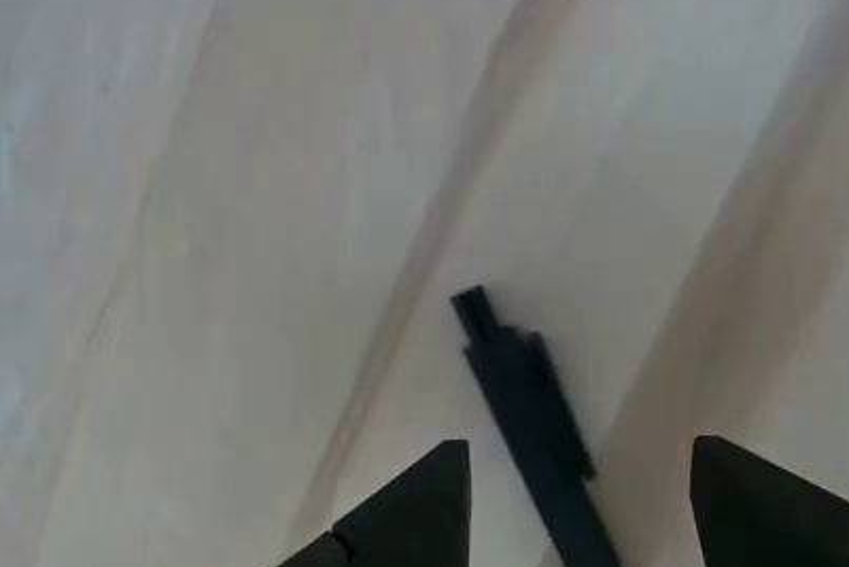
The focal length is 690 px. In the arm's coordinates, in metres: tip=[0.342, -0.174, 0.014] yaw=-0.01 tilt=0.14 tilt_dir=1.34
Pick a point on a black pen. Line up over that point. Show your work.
Black pen: at (550, 461)
Where the gripper would land: (564, 422)
Offset right in the picture ≈ -0.003 m
Offset up in the picture ≈ -0.007 m
Picture right, in the arm's axes = (cos(yaw), sin(yaw)) = (cos(-0.01), sin(-0.01)) = (1.000, -0.010)
Picture up, in the arm's axes = (-sin(yaw), cos(yaw)) = (0.010, 1.000)
Move = offset right · picture right + offset up · picture up = -0.003 · (1.000, -0.010) + (-0.007) · (0.010, 1.000) = (-0.003, -0.007) m
Goal = tip + move = (0.342, -0.174) + (-0.003, -0.007) = (0.339, -0.181) m
Distance to move = √((-0.003)² + (-0.007)²) = 0.008 m
Lined up already (within 0.02 m)? 0.008 < 0.02, so yes
